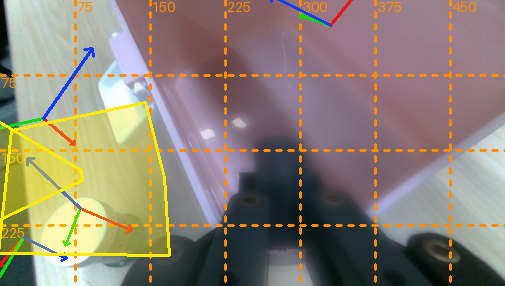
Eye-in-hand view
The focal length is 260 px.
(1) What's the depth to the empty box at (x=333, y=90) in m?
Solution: 0.245
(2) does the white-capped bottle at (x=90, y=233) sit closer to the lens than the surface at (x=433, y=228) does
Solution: Yep.
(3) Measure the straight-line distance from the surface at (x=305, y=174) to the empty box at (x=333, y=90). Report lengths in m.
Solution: 0.184
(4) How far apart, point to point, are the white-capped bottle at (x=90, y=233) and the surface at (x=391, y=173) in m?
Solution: 0.217
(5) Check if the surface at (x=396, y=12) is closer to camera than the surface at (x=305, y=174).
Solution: Nope.
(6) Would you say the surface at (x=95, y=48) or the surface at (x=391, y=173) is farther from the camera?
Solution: surface at (x=95, y=48)
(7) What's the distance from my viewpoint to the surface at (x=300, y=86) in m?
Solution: 0.250
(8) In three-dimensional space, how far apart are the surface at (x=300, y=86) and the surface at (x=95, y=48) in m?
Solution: 0.250
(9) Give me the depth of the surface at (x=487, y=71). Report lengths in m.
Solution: 0.145
